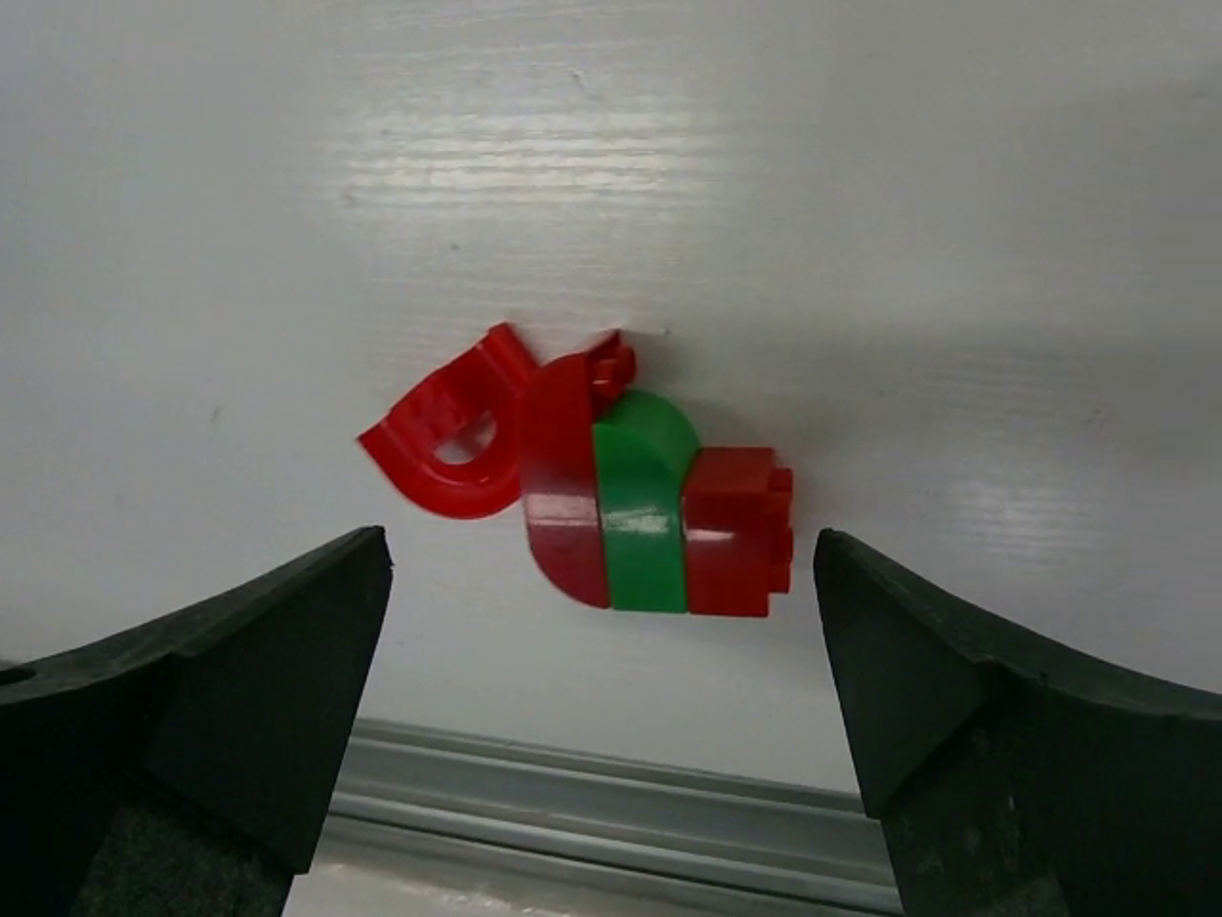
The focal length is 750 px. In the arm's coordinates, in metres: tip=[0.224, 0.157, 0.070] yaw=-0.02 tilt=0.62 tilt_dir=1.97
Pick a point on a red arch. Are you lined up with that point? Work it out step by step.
Red arch: at (451, 436)
Where the gripper would land if it went straight down: (631, 507)
Gap right in the image ≈ -0.053 m
Gap up in the image ≈ 0.008 m
Image right, in the arm's axes = (cos(yaw), sin(yaw)) = (cos(-0.02), sin(-0.02)) = (1.000, -0.020)
Image up, in the arm's axes = (-sin(yaw), cos(yaw)) = (0.020, 1.000)
Move = gap right * image right + gap up * image up = -0.053 * (1.000, -0.020) + 0.008 * (0.020, 1.000) = (-0.053, 0.009) m
New position = tip + move = (0.224, 0.157) + (-0.053, 0.009) = (0.171, 0.166) m
Distance to move = sqrt((-0.053)^2 + 0.009^2) = 0.054 m
Lined up (within 0.02 m)? 0.054 >= 0.02, so no
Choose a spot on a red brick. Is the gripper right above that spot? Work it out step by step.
Red brick: at (736, 533)
Where the gripper would land if it went straight down: (631, 507)
Gap right in the image ≈ 0.024 m
Gap up in the image ≈ -0.004 m
Image right, in the arm's axes = (cos(yaw), sin(yaw)) = (cos(-0.02), sin(-0.02)) = (1.000, -0.020)
Image up, in the arm's axes = (-sin(yaw), cos(yaw)) = (0.020, 1.000)
Move = gap right * image right + gap up * image up = 0.024 * (1.000, -0.020) + (-0.004) * (0.020, 1.000) = (0.024, -0.004) m
New position = tip + move = (0.224, 0.157) + (0.024, -0.004) = (0.248, 0.153) m
Distance to move = sqrt(0.024^2 + (-0.004)^2) = 0.024 m
Lined up (within 0.02 m)? 0.024 >= 0.02, so no
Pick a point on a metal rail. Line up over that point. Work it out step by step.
Metal rail: at (573, 803)
Where the gripper would land if it went straight down: (631, 507)
Gap right in the image ≈ -0.031 m
Gap up in the image ≈ -0.127 m
Image right, in the arm's axes = (cos(yaw), sin(yaw)) = (cos(-0.02), sin(-0.02)) = (1.000, -0.020)
Image up, in the arm's axes = (-sin(yaw), cos(yaw)) = (0.020, 1.000)
Move = gap right * image right + gap up * image up = -0.031 * (1.000, -0.020) + (-0.127) * (0.020, 1.000) = (-0.034, -0.126) m
New position = tip + move = (0.224, 0.157) + (-0.034, -0.126) = (0.190, 0.031) m
Distance to move = sqrt((-0.034)^2 + (-0.126)^2) = 0.131 m
Lined up before moving (within 0.02 m)? 0.131 >= 0.02, so no
